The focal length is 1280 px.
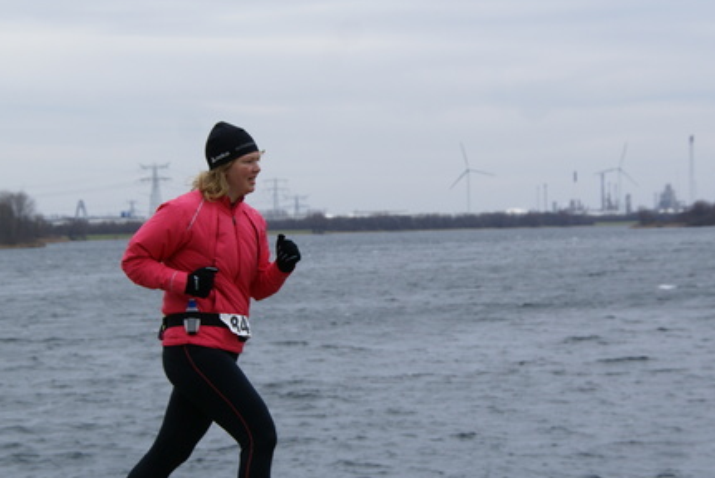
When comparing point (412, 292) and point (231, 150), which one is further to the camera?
point (412, 292)

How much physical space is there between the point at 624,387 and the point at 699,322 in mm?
16786

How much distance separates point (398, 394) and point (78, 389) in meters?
7.72

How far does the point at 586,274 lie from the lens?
254ft

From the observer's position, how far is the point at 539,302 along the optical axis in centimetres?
5409

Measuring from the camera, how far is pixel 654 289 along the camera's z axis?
60772 mm

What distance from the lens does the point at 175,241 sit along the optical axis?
19.6 feet

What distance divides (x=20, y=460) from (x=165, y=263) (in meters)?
14.9

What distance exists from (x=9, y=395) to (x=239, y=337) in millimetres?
23945

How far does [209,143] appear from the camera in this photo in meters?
6.13

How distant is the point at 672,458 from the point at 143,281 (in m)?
13.8

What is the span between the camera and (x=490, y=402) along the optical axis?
24.0 meters

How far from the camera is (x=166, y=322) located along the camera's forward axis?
234 inches

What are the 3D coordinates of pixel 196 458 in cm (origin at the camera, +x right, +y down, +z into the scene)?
(-238, 326, 1892)

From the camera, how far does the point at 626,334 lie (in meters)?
38.6

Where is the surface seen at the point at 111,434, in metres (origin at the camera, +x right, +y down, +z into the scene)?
(-4.18, 3.32, 21.79)

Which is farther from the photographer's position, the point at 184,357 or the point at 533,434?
the point at 533,434

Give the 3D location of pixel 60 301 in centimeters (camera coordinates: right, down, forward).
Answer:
(-1581, 332, 6827)

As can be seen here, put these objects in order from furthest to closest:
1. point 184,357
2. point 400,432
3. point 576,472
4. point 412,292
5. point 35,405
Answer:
point 412,292
point 35,405
point 400,432
point 576,472
point 184,357

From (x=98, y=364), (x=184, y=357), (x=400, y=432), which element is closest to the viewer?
(x=184, y=357)

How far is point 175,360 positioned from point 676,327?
36.2 m

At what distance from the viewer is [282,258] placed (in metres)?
6.22

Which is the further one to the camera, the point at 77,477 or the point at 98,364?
the point at 98,364
